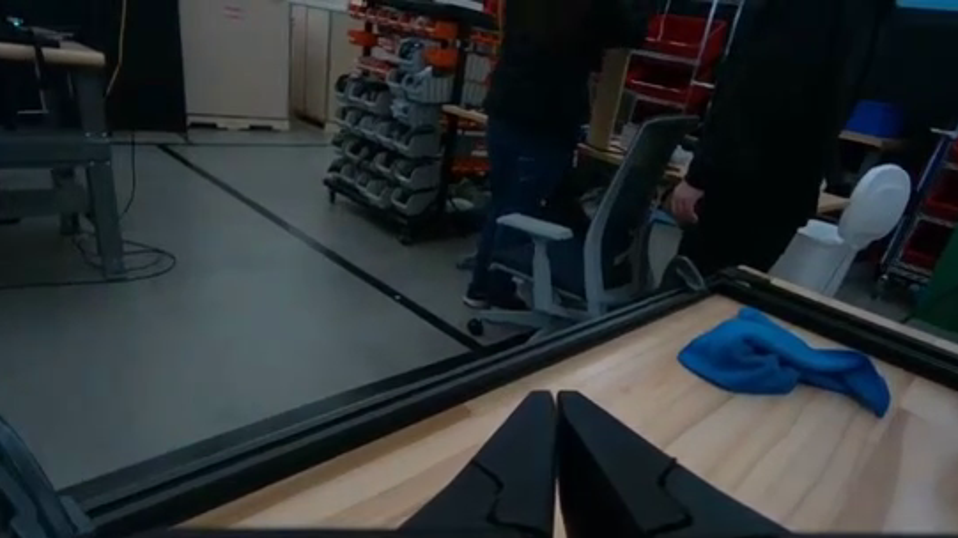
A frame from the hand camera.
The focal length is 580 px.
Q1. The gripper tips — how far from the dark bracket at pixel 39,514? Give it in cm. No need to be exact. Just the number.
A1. 28

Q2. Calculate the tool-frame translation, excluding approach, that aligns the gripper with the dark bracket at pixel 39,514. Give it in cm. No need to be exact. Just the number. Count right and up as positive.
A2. -23, -12

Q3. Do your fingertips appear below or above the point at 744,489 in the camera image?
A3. above

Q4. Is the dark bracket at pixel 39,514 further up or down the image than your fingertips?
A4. down

